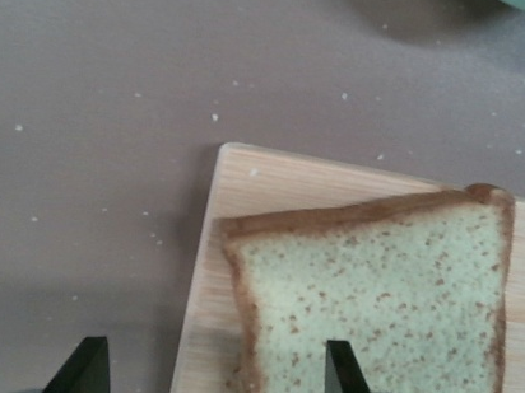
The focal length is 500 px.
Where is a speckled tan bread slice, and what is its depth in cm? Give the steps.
Position in the image: (400, 275)
Edge pixels: (242, 354), (503, 317)
Apparent size = √((503 - 242)² + (354 - 317)²) = 264 px
Physical size ≈ 10.9 cm
Depth = focal length × physical size / apparent size = 500 × 10.9 / 264 = 20.6 cm
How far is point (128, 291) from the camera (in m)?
0.21
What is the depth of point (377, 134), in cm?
21.2
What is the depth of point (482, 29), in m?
0.21
